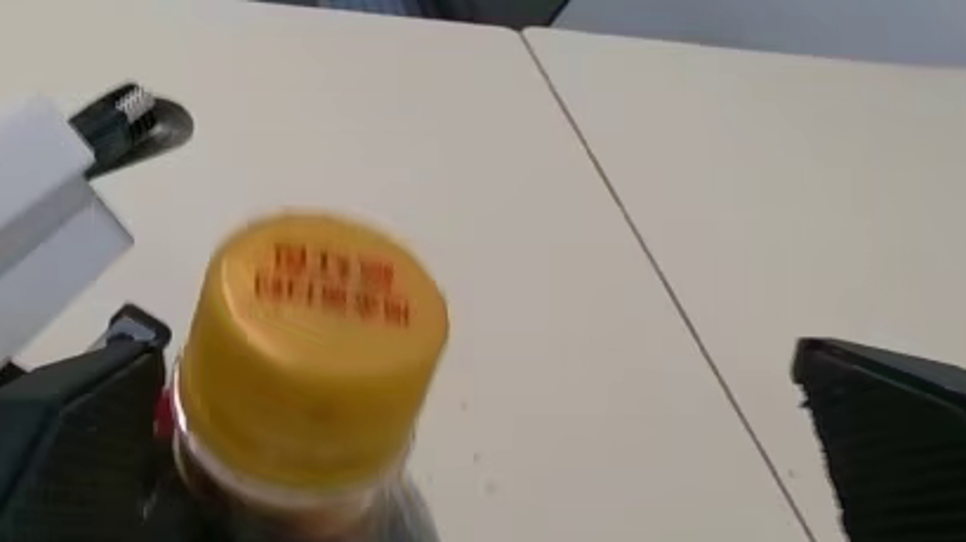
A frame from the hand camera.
To grasp the yellow cap, the gripper must open about 2.5 centimetres.
Relative to the camera, the yellow cap sits at a depth of 9.3 centimetres.
